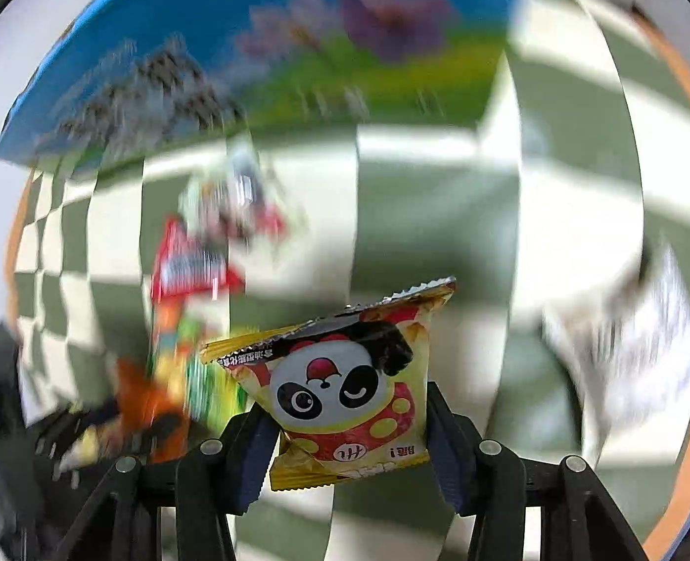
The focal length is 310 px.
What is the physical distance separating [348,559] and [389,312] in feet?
0.636

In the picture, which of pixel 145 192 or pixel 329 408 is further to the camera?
pixel 145 192

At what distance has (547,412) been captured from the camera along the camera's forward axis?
0.357ft

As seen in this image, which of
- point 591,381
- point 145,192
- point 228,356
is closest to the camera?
point 228,356

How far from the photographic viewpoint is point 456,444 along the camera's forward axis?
7.4cm

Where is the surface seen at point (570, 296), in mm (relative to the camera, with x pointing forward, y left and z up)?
(105, -96, -5)

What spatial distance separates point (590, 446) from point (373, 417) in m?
0.124

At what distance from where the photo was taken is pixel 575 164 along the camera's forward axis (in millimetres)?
100

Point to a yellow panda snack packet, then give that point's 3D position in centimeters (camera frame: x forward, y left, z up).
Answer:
(346, 389), at (8.6, 0.0, -3.2)

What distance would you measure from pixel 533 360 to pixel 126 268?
247 millimetres

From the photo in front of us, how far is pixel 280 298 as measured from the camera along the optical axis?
144 mm

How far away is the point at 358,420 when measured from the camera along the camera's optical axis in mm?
89

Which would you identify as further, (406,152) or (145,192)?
(145,192)

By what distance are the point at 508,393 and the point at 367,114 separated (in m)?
0.141

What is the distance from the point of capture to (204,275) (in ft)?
0.511

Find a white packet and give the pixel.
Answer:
[638, 330]

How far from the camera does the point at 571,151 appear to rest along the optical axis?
0.100 m

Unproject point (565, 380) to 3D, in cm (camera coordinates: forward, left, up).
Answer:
(10.7, -10.0, -4.3)

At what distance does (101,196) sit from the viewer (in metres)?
0.178
